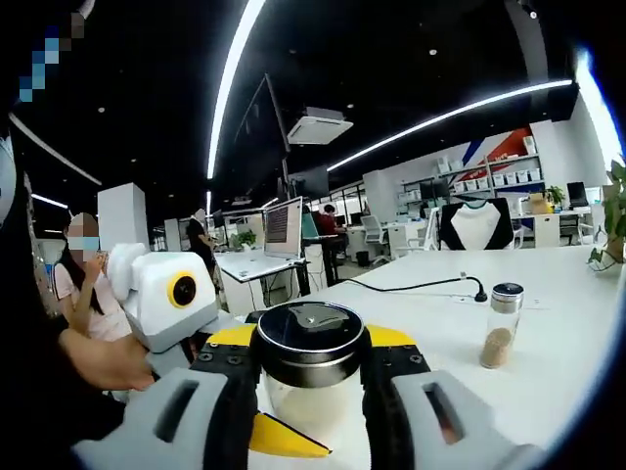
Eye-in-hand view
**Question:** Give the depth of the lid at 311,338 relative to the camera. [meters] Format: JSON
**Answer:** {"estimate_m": 0.09}

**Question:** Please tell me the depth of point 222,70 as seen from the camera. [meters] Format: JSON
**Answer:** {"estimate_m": 1.38}

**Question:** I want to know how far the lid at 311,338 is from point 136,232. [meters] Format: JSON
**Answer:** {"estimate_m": 5.27}

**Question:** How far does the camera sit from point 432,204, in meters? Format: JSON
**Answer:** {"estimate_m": 3.45}

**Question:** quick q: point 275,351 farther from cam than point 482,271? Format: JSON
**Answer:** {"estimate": false}

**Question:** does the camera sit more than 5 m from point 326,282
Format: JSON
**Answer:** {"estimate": false}

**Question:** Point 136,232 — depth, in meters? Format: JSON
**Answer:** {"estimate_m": 3.51}

